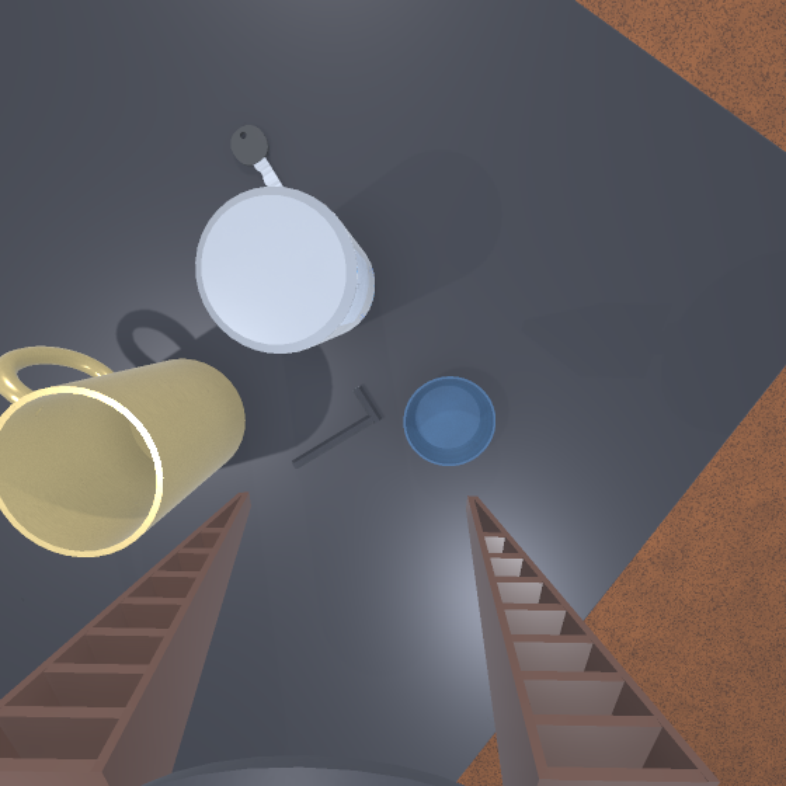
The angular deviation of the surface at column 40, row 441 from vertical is 0°.
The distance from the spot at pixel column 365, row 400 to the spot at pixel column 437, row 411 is 2 in.
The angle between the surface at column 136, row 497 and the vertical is 0°.
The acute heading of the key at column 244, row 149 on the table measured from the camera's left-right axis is 59°.
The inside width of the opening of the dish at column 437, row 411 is 2 in.
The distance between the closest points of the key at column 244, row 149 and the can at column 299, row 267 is 1 in.
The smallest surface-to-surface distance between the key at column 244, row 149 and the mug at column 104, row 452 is 5 in.
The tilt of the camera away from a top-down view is 10°.
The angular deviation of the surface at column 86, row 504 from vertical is 0°.
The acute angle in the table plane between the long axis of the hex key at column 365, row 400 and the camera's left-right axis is 32°.
